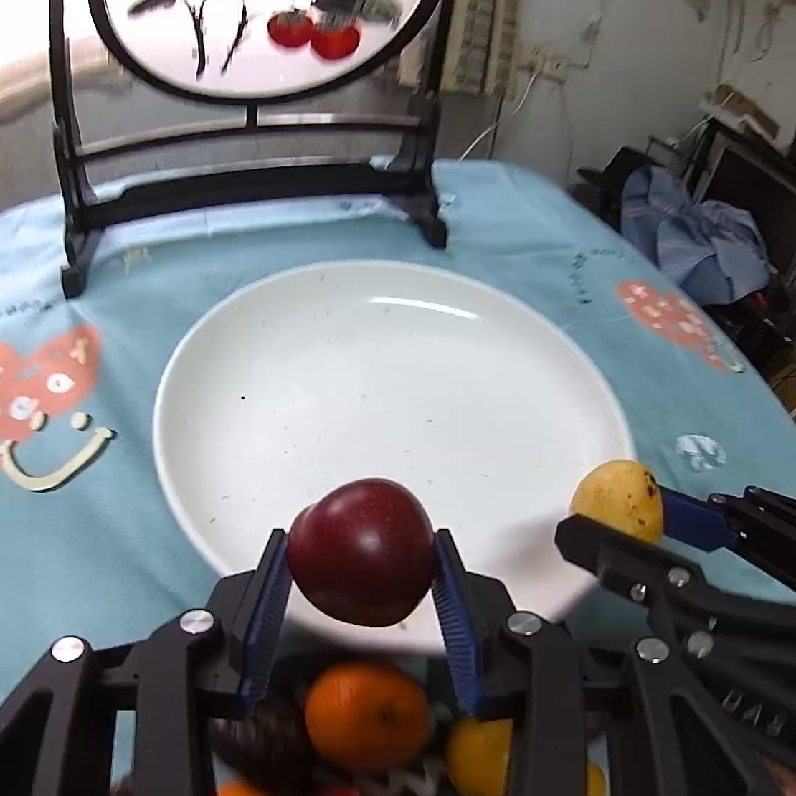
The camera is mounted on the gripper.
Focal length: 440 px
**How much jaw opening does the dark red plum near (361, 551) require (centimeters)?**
About 3.7 centimeters, judging by the image.

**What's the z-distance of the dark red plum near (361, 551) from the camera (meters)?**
About 0.097 meters from the camera.

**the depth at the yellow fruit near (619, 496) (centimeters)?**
Estimated at 12.8 centimeters.

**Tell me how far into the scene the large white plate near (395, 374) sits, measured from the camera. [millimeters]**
Its depth is about 269 millimeters.

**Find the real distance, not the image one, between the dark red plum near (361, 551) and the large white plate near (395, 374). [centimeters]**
18.3 centimeters

